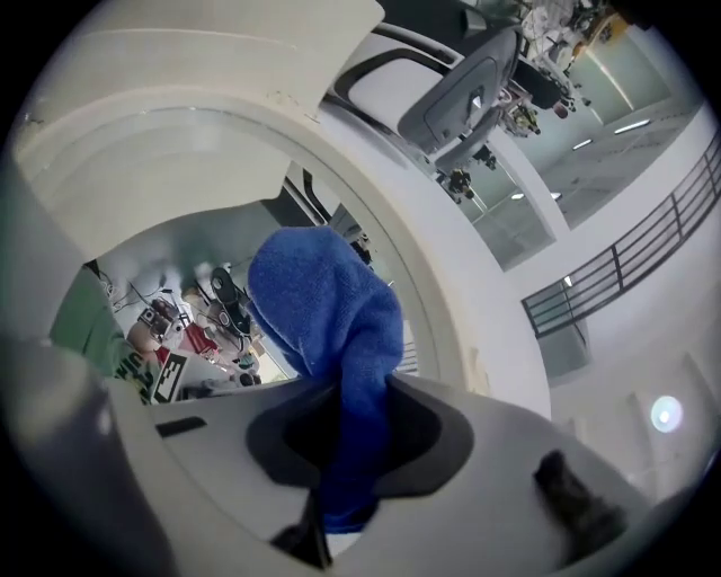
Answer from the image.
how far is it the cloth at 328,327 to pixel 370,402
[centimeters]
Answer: 4.7 cm
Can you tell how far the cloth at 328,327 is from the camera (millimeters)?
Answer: 94 mm
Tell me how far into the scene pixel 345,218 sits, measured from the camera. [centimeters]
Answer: 82.0 cm
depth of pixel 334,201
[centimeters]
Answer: 75.8 cm
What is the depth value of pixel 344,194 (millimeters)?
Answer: 250 mm
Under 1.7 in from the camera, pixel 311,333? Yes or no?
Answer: No
